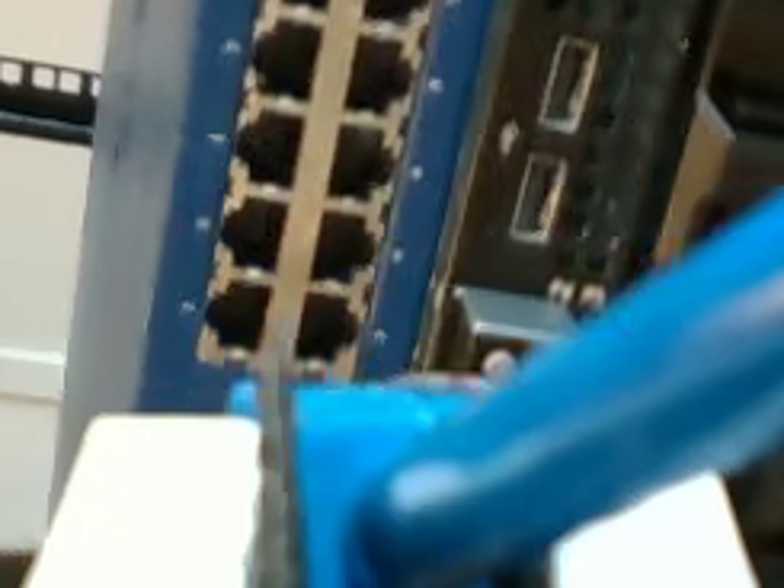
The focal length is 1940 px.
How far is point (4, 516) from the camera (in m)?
3.317
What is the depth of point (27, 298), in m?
3.062
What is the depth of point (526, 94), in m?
0.294
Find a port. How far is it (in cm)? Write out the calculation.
Pixel: (574, 62)
Edges: (558, 129), (580, 39)
Span in pixels = sqrt((580 - 558)**2 + (129 - 39)**2) = 93 px
Real span ~ 1.4 cm
Distance = focal length * real span / span in pixels = 1940 * 1.4 / 93 = 29.2 cm
